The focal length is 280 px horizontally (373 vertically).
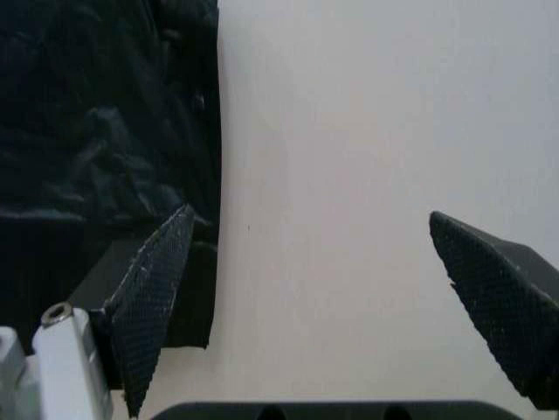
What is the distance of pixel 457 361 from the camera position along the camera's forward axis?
533 millimetres

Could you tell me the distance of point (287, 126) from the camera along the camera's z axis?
1.496 feet

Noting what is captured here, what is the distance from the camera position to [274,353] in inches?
19.78

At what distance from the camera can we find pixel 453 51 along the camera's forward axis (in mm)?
459

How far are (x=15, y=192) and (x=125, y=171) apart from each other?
0.13m

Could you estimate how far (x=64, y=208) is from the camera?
0.38m

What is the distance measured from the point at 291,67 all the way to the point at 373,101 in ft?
0.46

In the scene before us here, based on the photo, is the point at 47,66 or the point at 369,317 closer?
the point at 47,66

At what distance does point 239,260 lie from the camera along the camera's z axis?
0.48 meters

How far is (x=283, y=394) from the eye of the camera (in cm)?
51.2

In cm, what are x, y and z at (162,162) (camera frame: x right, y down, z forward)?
(-16.0, -5.1, 39.7)

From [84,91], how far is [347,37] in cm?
38.2

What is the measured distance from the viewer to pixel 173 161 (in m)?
0.40

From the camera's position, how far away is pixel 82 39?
359 millimetres

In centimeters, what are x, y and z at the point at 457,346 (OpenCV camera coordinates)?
(34.4, 19.3, 52.9)

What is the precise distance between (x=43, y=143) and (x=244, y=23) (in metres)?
0.30

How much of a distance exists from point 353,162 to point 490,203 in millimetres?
260

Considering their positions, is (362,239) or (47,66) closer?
(47,66)

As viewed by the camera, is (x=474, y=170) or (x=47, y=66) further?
(x=474, y=170)

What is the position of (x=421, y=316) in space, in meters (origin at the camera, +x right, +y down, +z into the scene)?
(0.268, 0.145, 0.515)

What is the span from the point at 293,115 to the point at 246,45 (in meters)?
0.11
